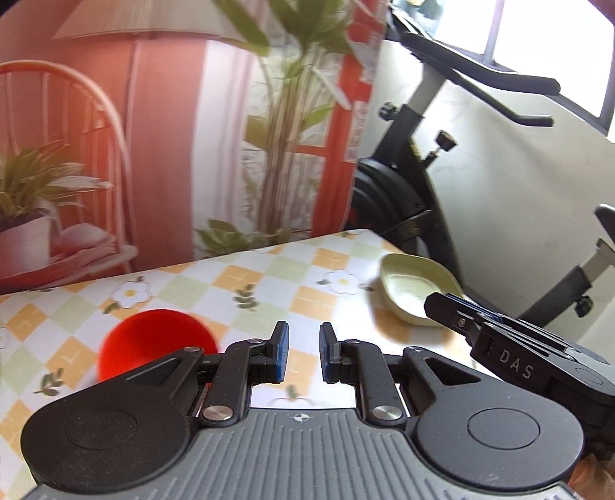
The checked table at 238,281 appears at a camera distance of 405 mm.
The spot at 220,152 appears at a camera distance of 465 mm.
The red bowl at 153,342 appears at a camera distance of 261 mm.
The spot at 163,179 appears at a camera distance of 429 mm.
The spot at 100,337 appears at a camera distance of 274 mm.
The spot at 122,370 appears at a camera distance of 224 mm.
